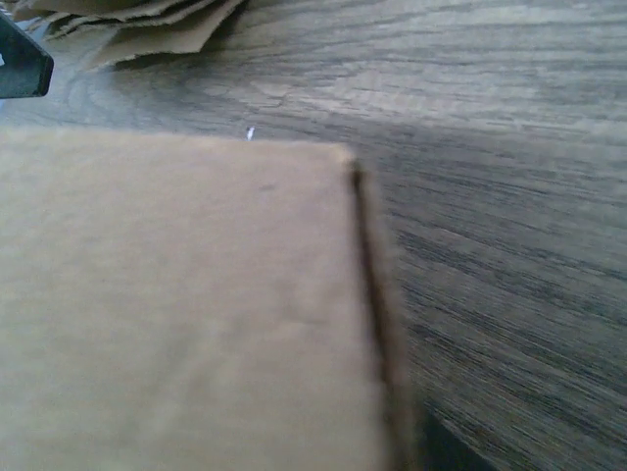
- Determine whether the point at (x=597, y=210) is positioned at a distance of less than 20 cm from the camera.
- yes
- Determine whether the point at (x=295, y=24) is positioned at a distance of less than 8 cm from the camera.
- no
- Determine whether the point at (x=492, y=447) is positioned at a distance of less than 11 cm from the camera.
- yes
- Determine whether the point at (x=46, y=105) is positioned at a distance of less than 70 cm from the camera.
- yes
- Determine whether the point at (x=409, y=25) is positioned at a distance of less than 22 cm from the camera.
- yes
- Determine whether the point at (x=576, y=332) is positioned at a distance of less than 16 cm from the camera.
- yes
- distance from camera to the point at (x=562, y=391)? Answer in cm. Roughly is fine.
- 8 cm
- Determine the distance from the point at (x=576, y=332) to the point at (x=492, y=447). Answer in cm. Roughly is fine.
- 3 cm
